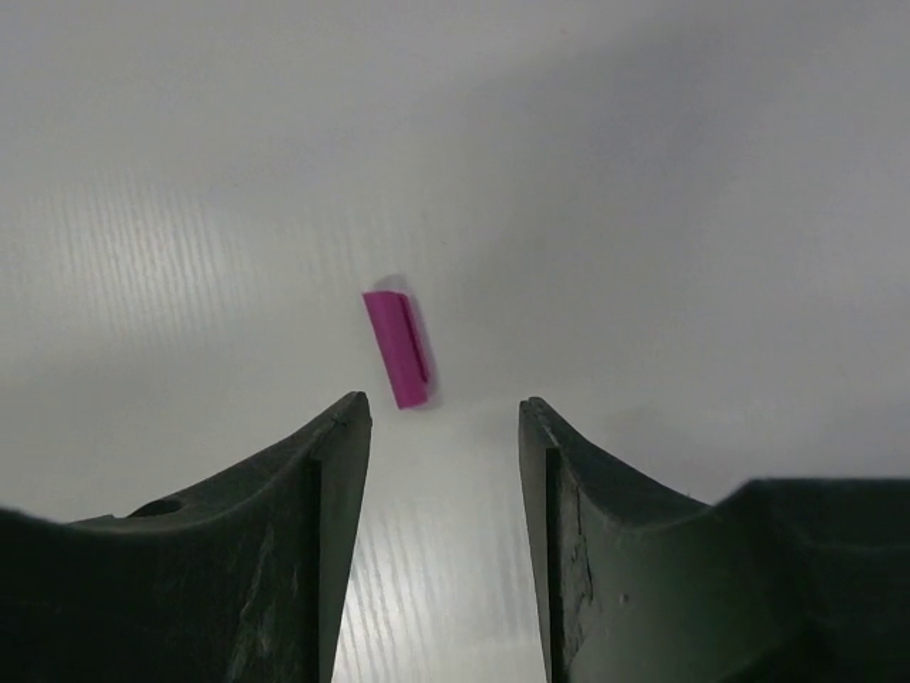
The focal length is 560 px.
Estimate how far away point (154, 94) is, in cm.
20.5
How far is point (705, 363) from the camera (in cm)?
19.1
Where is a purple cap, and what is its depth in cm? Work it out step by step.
Pixel: (390, 312)
Opposite edges: (383, 290), (419, 404)
Size in pixels = √((419 - 383)² + (404 - 290)²) = 120 px
True size ≈ 4.1 cm
Depth = focal length · true size / size in pixels = 560 · 4.1 / 120 = 19.1 cm
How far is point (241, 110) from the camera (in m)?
0.203
